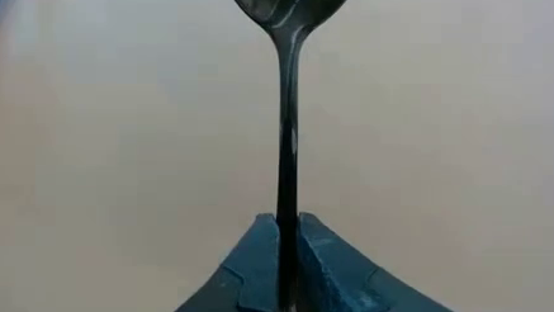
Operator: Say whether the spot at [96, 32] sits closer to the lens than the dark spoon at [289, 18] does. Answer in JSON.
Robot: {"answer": false}
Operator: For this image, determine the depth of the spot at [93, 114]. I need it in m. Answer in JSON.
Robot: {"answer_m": 0.208}
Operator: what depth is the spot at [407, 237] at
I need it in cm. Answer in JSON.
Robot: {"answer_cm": 21.4}
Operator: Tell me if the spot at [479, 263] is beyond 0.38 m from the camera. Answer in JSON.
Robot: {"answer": false}
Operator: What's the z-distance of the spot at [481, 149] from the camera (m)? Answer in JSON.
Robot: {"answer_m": 0.220}
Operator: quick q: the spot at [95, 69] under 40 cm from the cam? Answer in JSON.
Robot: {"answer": true}
